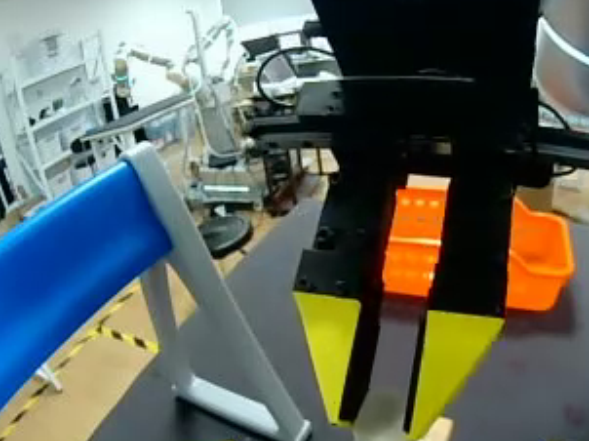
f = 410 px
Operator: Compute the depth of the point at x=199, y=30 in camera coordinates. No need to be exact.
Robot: 2.8 meters
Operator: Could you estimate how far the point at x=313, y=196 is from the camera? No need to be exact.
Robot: 2.8 meters
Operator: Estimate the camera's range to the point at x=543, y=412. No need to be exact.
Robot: 0.3 meters
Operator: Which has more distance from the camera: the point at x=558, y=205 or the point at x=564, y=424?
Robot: The point at x=558, y=205
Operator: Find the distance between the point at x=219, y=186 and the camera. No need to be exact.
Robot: 2.8 meters
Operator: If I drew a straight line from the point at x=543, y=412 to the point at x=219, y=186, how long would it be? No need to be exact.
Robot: 2.6 meters
